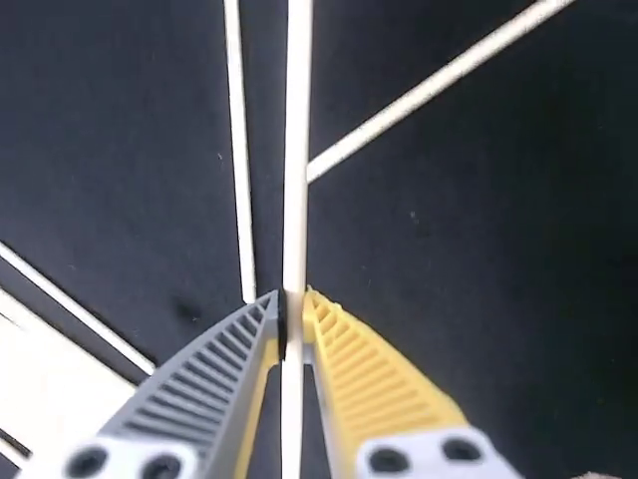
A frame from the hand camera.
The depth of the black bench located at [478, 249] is 21cm.
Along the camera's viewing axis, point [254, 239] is 24cm out.
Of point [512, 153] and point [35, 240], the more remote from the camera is point [35, 240].
